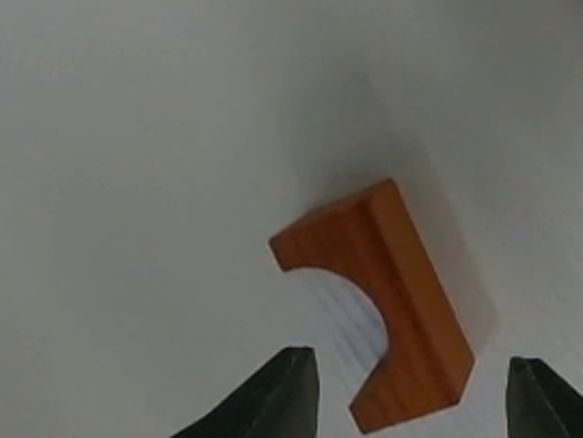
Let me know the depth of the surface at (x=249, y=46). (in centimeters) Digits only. 24.3
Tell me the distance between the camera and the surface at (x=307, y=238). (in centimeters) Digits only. 21.9
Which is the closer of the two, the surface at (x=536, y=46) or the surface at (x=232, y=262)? surface at (x=536, y=46)
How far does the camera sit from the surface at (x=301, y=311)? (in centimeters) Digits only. 25.7
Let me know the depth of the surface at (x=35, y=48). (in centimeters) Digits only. 26.7
